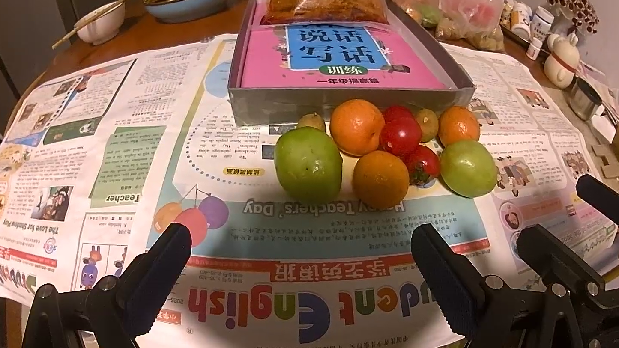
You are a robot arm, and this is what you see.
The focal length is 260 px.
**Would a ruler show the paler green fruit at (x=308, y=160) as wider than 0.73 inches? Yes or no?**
yes

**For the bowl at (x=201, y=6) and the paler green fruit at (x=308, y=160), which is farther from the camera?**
bowl

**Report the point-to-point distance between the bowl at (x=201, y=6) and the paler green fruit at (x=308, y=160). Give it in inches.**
14.4

